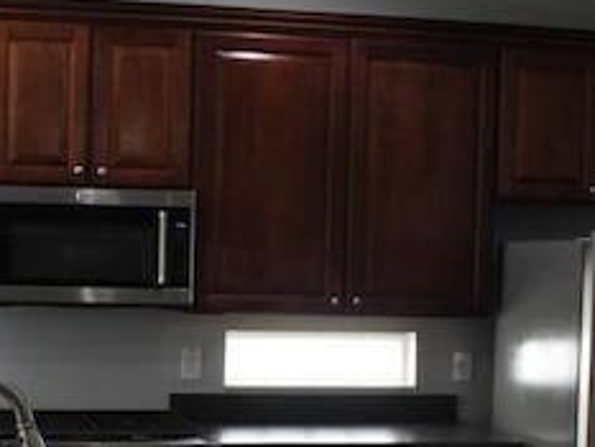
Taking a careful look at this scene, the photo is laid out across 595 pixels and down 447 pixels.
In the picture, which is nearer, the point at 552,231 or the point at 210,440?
the point at 210,440

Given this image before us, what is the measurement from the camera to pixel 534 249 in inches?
188

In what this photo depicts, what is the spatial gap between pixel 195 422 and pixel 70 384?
1.61 feet

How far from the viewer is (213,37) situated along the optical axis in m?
4.60

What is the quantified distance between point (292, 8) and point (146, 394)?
1556 millimetres

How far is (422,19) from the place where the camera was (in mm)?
4957

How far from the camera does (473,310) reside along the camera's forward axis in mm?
4889

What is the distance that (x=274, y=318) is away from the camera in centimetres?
496

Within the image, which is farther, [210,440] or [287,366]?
[287,366]

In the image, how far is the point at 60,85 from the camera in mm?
4413

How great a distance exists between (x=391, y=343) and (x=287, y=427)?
643 millimetres

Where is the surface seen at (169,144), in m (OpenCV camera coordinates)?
(-0.45, -0.28, 4.52)

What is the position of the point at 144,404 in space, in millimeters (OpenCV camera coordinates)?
(-575, 685, 4797)

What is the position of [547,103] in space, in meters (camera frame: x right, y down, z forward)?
(0.91, -0.43, 4.99)

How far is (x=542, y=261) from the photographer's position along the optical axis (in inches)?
185

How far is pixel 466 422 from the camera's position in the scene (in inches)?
203

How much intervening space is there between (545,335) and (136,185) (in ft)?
5.03

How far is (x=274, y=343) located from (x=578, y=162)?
131 centimetres

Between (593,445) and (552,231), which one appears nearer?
(593,445)

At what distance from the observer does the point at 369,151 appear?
15.7 feet

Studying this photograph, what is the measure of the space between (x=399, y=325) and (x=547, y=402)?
722 mm
